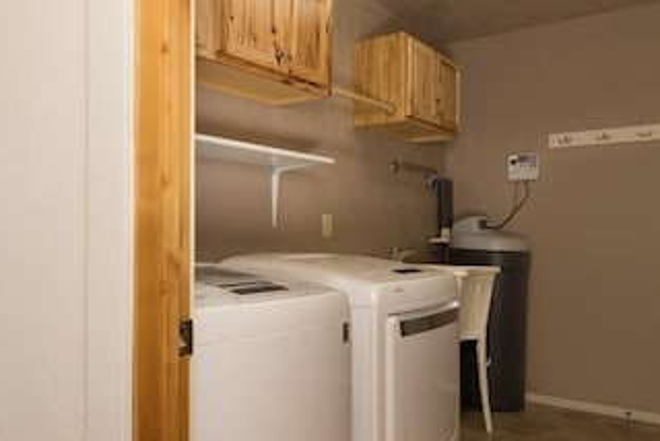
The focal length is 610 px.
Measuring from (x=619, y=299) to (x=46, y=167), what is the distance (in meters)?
3.85

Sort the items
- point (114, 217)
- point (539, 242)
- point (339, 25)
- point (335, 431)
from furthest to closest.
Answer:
point (539, 242) > point (339, 25) > point (335, 431) > point (114, 217)

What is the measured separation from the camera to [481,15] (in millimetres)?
4128

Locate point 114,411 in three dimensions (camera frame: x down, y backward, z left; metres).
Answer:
(0.32, -0.97, 0.36)

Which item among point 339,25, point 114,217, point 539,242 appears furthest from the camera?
point 539,242

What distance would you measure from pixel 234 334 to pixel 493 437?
2.70 meters

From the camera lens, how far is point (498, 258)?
3.98 m

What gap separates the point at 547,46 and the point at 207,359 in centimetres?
380

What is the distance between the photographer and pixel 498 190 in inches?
177

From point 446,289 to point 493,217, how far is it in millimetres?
2370

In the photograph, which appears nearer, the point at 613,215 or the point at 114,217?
the point at 114,217

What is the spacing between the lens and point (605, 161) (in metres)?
4.14

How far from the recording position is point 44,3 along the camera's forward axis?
109 cm

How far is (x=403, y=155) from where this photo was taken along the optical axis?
414 centimetres

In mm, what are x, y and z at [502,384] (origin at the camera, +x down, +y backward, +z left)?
(1056, -4034, -1077)

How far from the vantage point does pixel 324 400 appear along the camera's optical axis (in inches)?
60.9

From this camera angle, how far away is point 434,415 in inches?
83.3

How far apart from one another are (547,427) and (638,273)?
3.68 ft

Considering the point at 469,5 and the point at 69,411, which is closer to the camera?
the point at 69,411

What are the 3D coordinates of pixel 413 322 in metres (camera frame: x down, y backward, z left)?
(0.33, -2.00, -0.26)

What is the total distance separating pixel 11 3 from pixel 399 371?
4.77 feet

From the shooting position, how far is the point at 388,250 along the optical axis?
3902 mm
